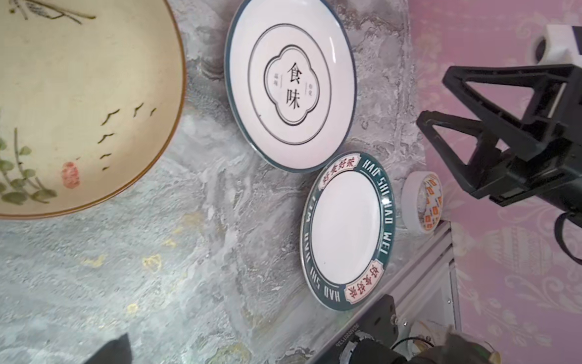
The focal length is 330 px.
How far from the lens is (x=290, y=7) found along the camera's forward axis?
33.7cm

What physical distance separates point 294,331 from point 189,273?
0.152 metres

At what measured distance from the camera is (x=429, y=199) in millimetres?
538

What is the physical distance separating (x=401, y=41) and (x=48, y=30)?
44.2cm

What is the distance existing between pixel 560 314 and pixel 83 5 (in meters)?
0.736

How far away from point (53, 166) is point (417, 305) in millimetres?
543

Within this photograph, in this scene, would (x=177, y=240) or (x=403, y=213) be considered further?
(x=403, y=213)

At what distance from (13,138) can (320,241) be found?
29.8 cm

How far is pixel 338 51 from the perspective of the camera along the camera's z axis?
0.385 m

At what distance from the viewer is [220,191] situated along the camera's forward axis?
31.0 centimetres

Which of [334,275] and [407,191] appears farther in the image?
[407,191]

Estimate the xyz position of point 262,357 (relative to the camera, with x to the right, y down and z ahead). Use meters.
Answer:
(-0.031, 0.170, 0.356)

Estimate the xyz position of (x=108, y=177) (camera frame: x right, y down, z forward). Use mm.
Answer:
(-124, -3, 225)

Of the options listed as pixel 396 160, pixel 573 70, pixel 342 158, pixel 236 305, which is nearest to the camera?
pixel 573 70

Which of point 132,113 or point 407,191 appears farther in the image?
point 407,191

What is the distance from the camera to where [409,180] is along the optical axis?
0.526 metres

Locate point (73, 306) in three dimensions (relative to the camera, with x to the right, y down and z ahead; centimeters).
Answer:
(-15.4, 8.2, 23.8)

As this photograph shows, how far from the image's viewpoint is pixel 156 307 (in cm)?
27.7

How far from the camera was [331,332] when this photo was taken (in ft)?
1.406

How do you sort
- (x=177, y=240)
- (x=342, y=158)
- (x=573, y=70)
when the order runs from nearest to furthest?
(x=573, y=70), (x=177, y=240), (x=342, y=158)

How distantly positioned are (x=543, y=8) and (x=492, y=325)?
0.513 metres

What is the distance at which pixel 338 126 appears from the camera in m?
0.394

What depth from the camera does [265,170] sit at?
1.125 feet
